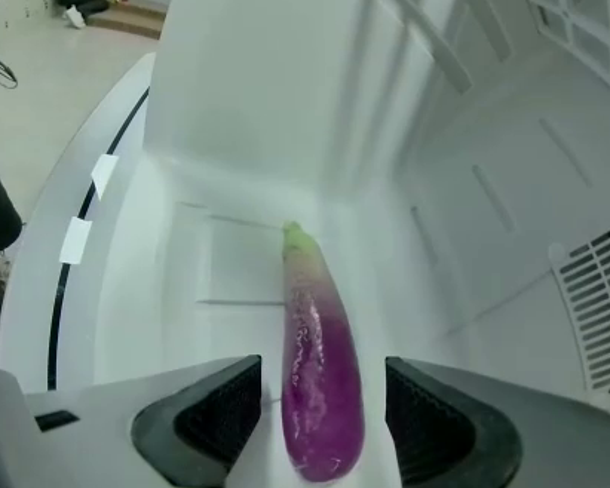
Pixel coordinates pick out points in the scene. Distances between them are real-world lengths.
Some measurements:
Straight-line distance, the point at (469, 298) to the point at (511, 378): 0.059 m.
Comparing the point at (511, 378) and the point at (454, 100), the smaller distance from the camera belongs to the point at (511, 378).
The distance from the point at (428, 325) to the point at (454, 100) is 0.172 m.
From where the picture was taken, the point at (486, 297) is about 0.117 m away.
